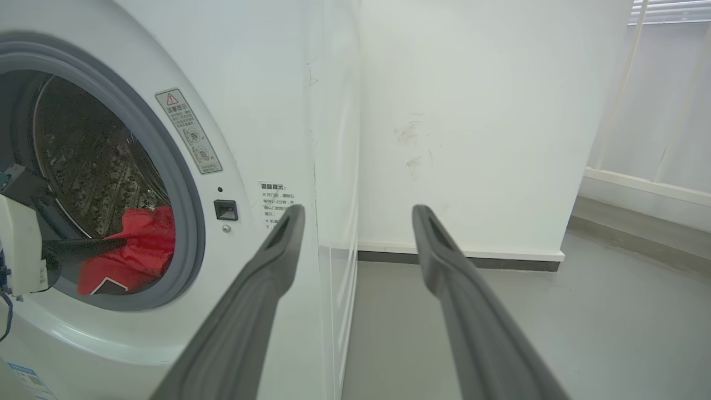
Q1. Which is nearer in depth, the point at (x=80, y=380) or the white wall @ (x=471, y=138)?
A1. the point at (x=80, y=380)

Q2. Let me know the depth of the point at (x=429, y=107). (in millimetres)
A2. 801 millimetres

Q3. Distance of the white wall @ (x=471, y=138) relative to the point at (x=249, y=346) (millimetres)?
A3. 866 millimetres

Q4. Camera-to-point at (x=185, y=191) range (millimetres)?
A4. 281 millimetres

